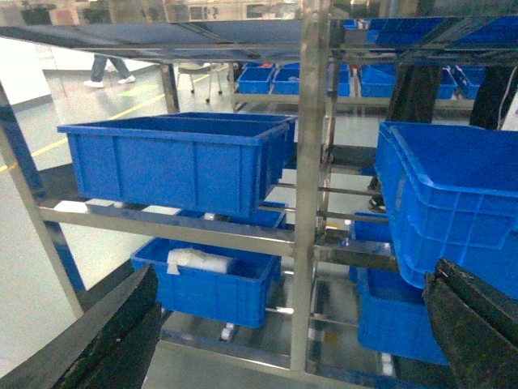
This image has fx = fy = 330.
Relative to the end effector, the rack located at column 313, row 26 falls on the right.
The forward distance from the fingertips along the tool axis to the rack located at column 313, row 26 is 431 mm.
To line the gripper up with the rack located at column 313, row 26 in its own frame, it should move 59 mm to the right and 49 mm up.
